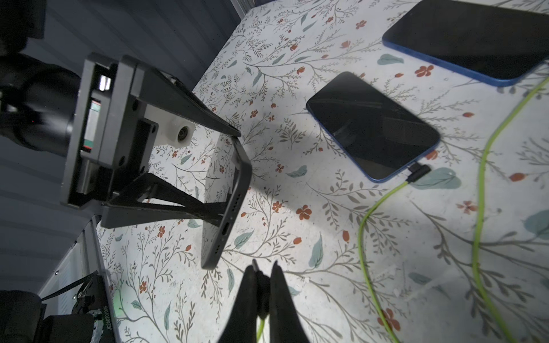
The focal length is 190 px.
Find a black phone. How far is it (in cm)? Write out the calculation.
Pixel: (384, 137)
Edge pixels: (343, 149), (395, 102)
Span in pixels = √((395 − 343)² + (149 − 102)²) = 70 px
Physical span ≈ 7.3 cm
Distance from the camera = focal length × physical span / span in pixels = 190 × 7.3 / 70 = 19.8 cm
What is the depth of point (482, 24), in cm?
19.9
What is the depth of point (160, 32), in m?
0.51
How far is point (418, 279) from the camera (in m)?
0.14
